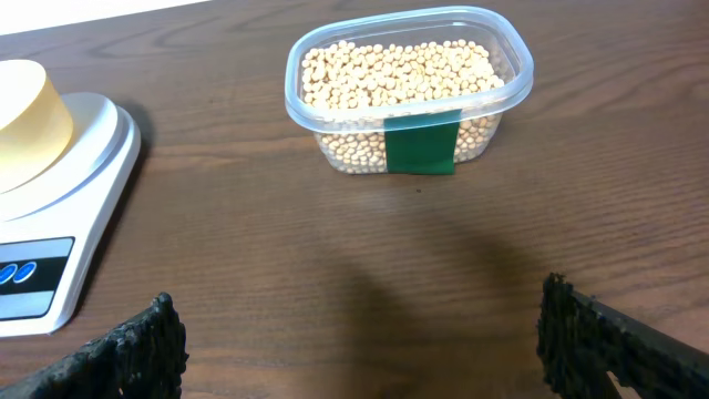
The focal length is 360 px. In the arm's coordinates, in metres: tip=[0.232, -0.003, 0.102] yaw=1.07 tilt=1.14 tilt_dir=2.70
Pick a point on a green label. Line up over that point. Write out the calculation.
Green label: pixel (421, 146)
Where the gripper would land: below the picture
Error right in the picture ≈ 0.037 m
Error up in the picture ≈ 0.145 m
Picture right, in the arm's axes = (cos(yaw), sin(yaw)) = (cos(1.07), sin(1.07)) = (0.480, 0.877)
Picture up, in the arm's axes = (-sin(yaw), cos(yaw)) = (-0.877, 0.480)
Move = error right × picture right + error up × picture up = 0.037 × (0.480, 0.877) + 0.145 × (-0.877, 0.480) = (-0.109, 0.102) m
New position = tip + move = (0.232, -0.003) + (-0.109, 0.102) = (0.123, 0.099) m
Length of the move = √((-0.109)² + 0.102²) = 0.149 m
Lined up before the move (within 0.02 m)? 0.149 ≥ 0.02, so no
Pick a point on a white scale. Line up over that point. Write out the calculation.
White scale: pixel (99, 150)
Where the gripper would land: below the picture
Error right in the picture ≈ -0.211 m
Error up in the picture ≈ 0.173 m
Picture right, in the arm's axes = (cos(yaw), sin(yaw)) = (cos(1.07), sin(1.07)) = (0.480, 0.877)
Picture up, in the arm's axes = (-sin(yaw), cos(yaw)) = (-0.877, 0.480)
Move = error right × picture right + error up × picture up = -0.211 × (0.480, 0.877) + 0.173 × (-0.877, 0.480) = (-0.253, -0.102) m
New position = tip + move = (0.232, -0.003) + (-0.253, -0.102) = (-0.021, -0.105) m
Length of the move = √((-0.253)² + (-0.102)²) = 0.273 m
Lined up before the move (within 0.02 m)? 0.273 ≥ 0.02, so no
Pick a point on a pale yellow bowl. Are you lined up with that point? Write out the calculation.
Pale yellow bowl: pixel (23, 105)
Where the gripper would land: below the picture
Error right in the picture ≈ -0.230 m
Error up in the picture ≈ 0.167 m
Picture right, in the arm's axes = (cos(yaw), sin(yaw)) = (cos(1.07), sin(1.07)) = (0.480, 0.877)
Picture up, in the arm's axes = (-sin(yaw), cos(yaw)) = (-0.877, 0.480)
Move = error right × picture right + error up × picture up = -0.230 × (0.480, 0.877) + 0.167 × (-0.877, 0.480) = (-0.257, -0.122) m
New position = tip + move = (0.232, -0.003) + (-0.257, -0.122) = (-0.025, -0.125) m
Length of the move = √((-0.257)² + (-0.122)²) = 0.284 m
Lined up (within 0.02 m)? 0.284 ≥ 0.02, so no
